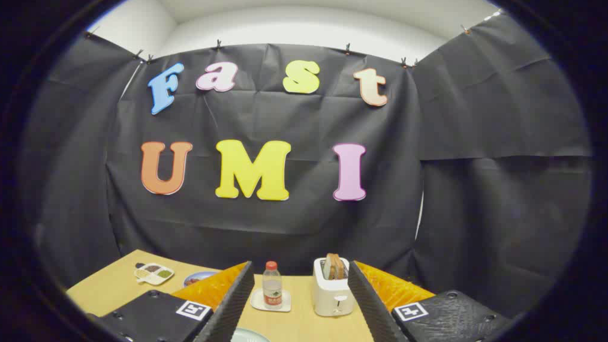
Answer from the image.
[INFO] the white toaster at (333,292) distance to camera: 41.5 centimetres
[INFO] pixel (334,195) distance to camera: 89.2 centimetres
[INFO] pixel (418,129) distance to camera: 93.1 centimetres
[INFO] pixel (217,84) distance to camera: 91.2 centimetres
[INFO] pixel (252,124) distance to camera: 90.3 centimetres
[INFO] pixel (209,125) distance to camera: 87.7 centimetres
